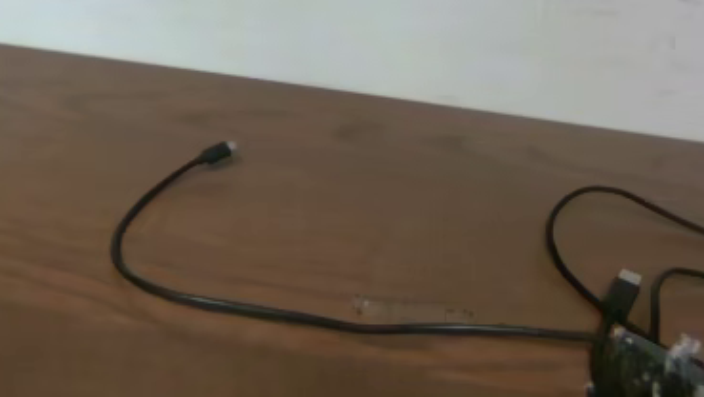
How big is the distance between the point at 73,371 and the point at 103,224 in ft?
0.390

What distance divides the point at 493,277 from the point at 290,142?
199mm

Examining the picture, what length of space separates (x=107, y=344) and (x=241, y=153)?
212 millimetres

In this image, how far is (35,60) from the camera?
0.569 metres

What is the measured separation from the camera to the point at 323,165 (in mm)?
488

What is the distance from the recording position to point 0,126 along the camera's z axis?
46.0 cm

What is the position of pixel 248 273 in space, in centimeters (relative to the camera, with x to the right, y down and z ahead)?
(-6.2, 4.5, 36.8)

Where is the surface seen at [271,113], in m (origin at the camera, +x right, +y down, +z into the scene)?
(-0.073, -0.076, 0.549)

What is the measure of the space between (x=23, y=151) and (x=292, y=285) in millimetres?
238

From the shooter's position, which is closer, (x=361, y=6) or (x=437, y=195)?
(x=437, y=195)

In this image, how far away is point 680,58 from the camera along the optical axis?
0.591 meters

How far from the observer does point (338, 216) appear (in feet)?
1.421

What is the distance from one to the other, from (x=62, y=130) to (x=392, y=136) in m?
0.276

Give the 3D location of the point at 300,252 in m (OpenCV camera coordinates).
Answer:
(-0.034, 0.034, 0.392)

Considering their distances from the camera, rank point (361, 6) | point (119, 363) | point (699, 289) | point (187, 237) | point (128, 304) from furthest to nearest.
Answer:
point (361, 6) → point (699, 289) → point (187, 237) → point (128, 304) → point (119, 363)

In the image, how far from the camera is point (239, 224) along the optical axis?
0.406 metres

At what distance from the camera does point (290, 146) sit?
50.4cm

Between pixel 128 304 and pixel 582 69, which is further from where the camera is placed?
pixel 582 69

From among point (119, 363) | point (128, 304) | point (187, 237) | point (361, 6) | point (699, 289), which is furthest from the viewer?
point (361, 6)

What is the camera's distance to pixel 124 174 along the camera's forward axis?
1.424ft

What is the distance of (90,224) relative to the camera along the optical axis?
380mm

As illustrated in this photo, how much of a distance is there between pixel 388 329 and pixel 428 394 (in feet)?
0.143
